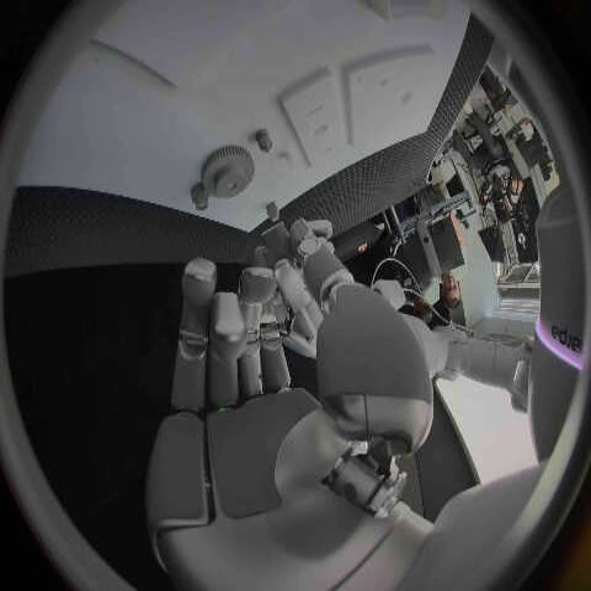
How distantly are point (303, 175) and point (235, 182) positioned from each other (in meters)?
0.120

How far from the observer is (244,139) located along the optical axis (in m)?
0.137

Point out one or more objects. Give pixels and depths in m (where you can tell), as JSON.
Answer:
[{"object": "board", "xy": [186, 99]}, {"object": "gear", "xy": [228, 163], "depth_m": 0.141}]

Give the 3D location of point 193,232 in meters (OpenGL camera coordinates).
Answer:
(-0.161, 0.083, -0.241)

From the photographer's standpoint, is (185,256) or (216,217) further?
(185,256)

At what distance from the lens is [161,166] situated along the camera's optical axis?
0.366 ft

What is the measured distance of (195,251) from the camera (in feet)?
0.992

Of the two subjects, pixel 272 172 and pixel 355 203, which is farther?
pixel 355 203

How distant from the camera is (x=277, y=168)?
19.9 centimetres

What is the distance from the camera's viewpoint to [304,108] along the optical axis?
12.1cm

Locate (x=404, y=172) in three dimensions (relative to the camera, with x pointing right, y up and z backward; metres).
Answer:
(0.294, 0.251, -0.324)

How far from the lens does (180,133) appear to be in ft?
0.314

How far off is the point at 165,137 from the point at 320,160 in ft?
0.652

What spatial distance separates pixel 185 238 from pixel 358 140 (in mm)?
303

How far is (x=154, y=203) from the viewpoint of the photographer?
0.144 m

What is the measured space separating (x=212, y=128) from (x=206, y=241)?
0.210 m

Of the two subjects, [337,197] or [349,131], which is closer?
[349,131]

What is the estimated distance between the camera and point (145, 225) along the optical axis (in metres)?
0.163
